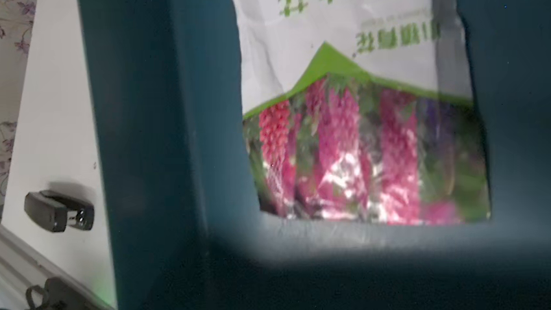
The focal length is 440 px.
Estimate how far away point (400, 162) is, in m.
0.170
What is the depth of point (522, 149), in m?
0.154
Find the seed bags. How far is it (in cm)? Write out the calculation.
Position in the image: (352, 42)
Endpoints: (237, 23), (455, 4)
Apparent size = √((455 - 237)² + (23 - 4)²) = 219 px
Real size ≈ 9.5 cm
Distance from the camera = focal length × real size / apparent size = 440 × 9.5 / 219 = 19.1 cm
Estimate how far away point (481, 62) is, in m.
0.159
